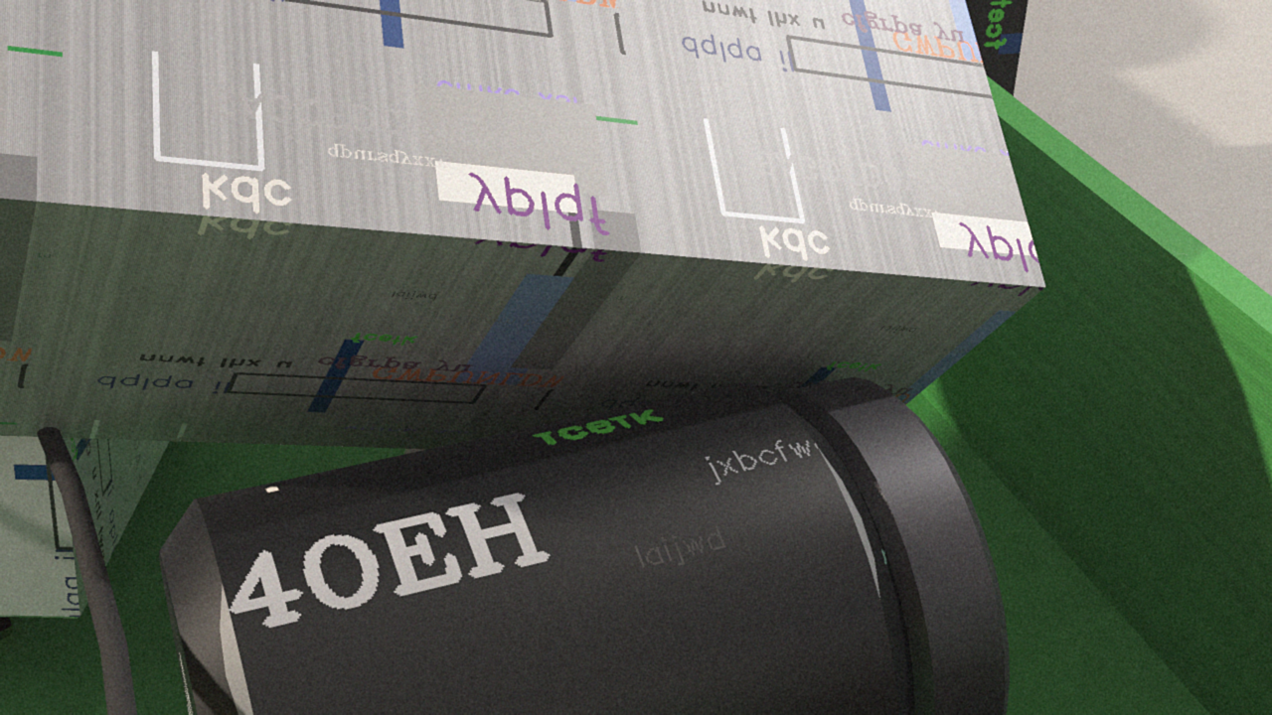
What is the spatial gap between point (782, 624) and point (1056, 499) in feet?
0.393

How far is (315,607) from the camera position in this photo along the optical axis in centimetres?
20.6

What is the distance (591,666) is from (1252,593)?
0.395 feet

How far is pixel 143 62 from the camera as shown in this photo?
208 mm

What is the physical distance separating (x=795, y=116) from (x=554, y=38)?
3.8cm

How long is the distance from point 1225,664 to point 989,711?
0.225 ft

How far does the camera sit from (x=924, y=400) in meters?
0.362

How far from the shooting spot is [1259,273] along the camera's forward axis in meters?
0.413

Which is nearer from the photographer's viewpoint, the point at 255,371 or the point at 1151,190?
the point at 255,371

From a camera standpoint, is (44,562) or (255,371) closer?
(255,371)

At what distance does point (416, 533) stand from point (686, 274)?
2.03 inches

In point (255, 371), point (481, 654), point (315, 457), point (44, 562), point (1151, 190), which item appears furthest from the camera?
point (1151, 190)

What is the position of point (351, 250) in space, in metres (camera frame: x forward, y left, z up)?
(0.214, 0.036, 0.014)

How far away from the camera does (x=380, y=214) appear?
0.212 metres

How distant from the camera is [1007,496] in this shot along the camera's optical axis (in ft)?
1.100

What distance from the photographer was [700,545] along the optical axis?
0.219 metres

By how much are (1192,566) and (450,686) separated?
14.1cm

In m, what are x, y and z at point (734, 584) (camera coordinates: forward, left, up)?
(0.217, -0.013, -0.029)

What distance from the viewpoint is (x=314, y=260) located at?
0.705ft

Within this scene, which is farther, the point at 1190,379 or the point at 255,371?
the point at 1190,379

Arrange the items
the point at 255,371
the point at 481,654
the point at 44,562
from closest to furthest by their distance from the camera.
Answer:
the point at 481,654
the point at 255,371
the point at 44,562

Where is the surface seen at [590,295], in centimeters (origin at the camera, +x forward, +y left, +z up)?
(23.4, 0.6, 0.9)

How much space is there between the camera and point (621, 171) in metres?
0.230
